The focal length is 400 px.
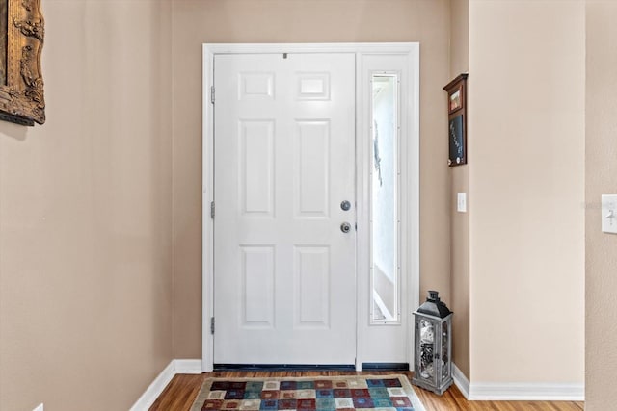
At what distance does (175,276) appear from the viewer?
2.62 meters

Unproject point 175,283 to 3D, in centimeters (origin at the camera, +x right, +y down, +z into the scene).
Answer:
(-88, 52, 262)

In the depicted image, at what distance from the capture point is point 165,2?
2518mm

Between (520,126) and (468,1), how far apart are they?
0.78 metres

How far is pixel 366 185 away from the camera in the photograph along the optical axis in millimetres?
2602

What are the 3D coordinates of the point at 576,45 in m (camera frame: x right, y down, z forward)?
(1.50, -0.89, 2.21)

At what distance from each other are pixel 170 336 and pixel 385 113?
2.03 meters

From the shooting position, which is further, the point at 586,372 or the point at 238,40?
the point at 238,40

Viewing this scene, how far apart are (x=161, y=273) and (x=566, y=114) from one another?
2530mm

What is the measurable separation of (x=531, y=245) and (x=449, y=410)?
1016 mm

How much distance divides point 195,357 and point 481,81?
8.06 ft

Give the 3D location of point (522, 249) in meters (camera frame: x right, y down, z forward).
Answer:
(1.21, 0.25, 2.24)

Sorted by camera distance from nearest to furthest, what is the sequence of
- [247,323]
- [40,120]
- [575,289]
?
1. [40,120]
2. [575,289]
3. [247,323]

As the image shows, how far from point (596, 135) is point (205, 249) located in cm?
214

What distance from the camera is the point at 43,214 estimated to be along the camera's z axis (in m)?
1.32

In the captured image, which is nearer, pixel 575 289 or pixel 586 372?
pixel 586 372

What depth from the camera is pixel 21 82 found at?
1.17 m

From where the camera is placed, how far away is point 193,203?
2.62 metres

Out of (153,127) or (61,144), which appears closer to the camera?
(61,144)

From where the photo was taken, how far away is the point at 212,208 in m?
2.61

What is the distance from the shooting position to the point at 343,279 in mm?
2604

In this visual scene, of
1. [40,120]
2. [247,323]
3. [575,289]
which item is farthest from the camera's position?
[247,323]

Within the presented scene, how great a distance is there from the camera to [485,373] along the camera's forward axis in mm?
2248
